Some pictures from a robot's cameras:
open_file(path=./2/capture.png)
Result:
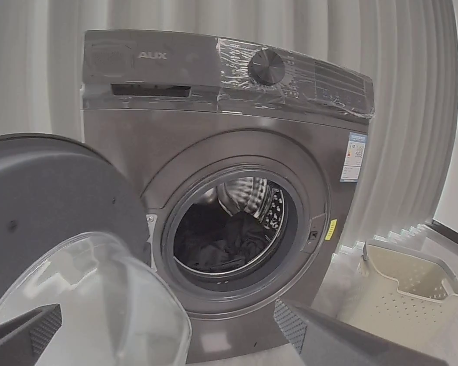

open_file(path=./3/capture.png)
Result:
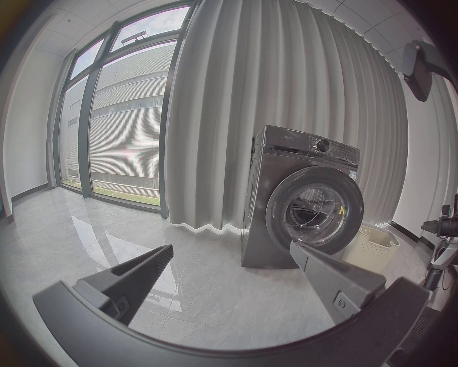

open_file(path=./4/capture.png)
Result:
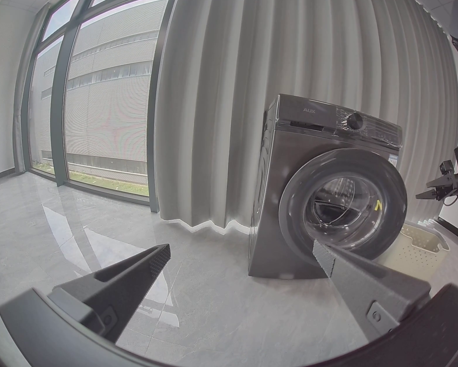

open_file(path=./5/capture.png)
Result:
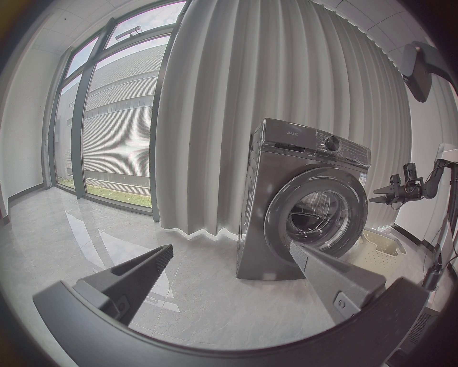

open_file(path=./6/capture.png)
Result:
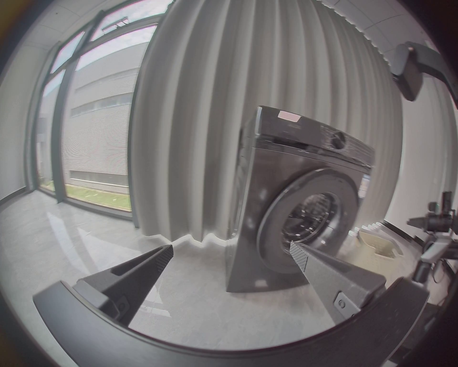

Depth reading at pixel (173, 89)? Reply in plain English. The depth of pixel (173, 89) is 0.565 m.
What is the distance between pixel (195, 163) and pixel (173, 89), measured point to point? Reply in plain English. A straight line from pixel (195, 163) to pixel (173, 89) would be 0.460 m long.
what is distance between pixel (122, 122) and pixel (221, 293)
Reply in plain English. The direct distance between pixel (122, 122) and pixel (221, 293) works out to 1.435 m.
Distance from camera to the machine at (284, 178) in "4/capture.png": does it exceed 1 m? No.
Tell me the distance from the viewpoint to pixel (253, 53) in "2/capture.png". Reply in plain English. The estimated depth of pixel (253, 53) in "2/capture.png" from the camera is 0.358 m.
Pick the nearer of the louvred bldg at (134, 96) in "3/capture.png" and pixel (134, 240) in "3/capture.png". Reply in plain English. The louvred bldg at (134, 96) in "3/capture.png" and pixel (134, 240) in "3/capture.png" differ in depth, and the closer of them is pixel (134, 240) in "3/capture.png".
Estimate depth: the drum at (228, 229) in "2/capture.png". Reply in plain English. From the lens, the drum at (228, 229) in "2/capture.png" is about 0.686 m away.
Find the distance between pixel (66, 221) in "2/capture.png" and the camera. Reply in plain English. From the look of it, pixel (66, 221) in "2/capture.png" is 0.139 m from the camera.
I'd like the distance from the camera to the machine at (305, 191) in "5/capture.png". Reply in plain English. In camera coordinates, the machine at (305, 191) in "5/capture.png" has a depth of 0.458 m.
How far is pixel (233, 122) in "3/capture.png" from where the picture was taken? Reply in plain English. The distance between the lens and pixel (233, 122) in "3/capture.png" is 0.851 m.
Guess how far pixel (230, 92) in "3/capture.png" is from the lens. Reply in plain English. The scene depth at pixel (230, 92) in "3/capture.png" is 0.772 m.
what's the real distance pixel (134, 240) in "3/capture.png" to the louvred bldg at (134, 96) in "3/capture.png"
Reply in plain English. The distance of pixel (134, 240) in "3/capture.png" from the louvred bldg at (134, 96) in "3/capture.png" is about 1.474 m.
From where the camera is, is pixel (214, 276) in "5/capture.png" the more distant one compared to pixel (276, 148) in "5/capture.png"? Yes.
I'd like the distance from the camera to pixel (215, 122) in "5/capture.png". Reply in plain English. The distance between the lens and pixel (215, 122) in "5/capture.png" is 0.771 m.
